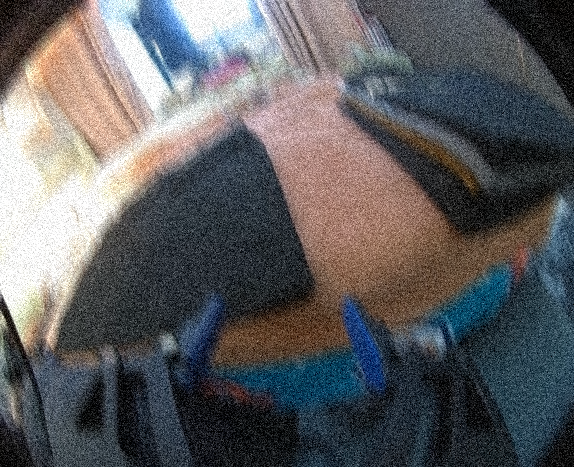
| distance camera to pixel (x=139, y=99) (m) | 1.224 |
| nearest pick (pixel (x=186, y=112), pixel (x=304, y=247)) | pixel (x=304, y=247) |
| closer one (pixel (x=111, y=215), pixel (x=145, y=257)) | pixel (x=145, y=257) |
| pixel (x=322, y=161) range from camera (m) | 0.278 |
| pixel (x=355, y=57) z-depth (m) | 1.040 |
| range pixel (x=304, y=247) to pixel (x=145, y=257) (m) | 0.252 |
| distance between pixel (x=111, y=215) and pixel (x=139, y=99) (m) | 1.172 |
